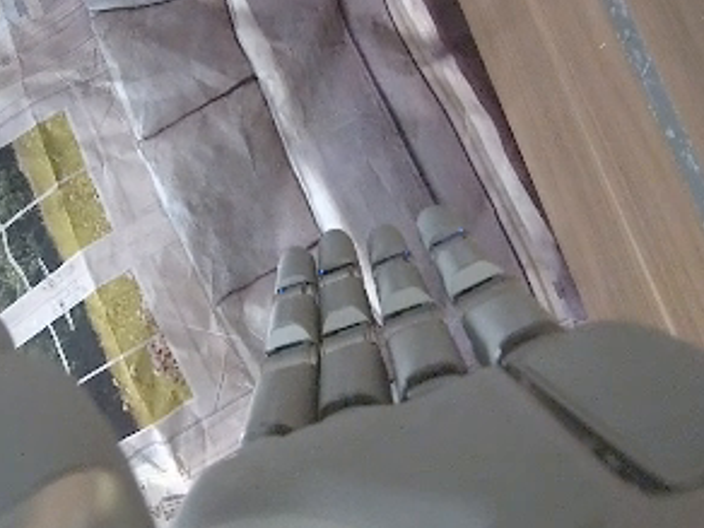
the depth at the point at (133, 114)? Estimated at 58.2 centimeters.
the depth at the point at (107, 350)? Estimated at 54.3 centimeters.
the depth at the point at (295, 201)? Estimated at 60.4 centimeters.
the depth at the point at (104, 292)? Estimated at 54.7 centimeters.
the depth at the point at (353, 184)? Estimated at 58.7 centimeters.
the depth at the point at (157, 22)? Estimated at 62.6 centimeters.
